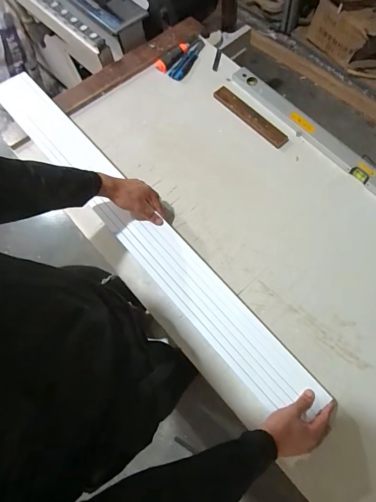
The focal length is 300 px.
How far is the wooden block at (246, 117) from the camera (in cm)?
87.2
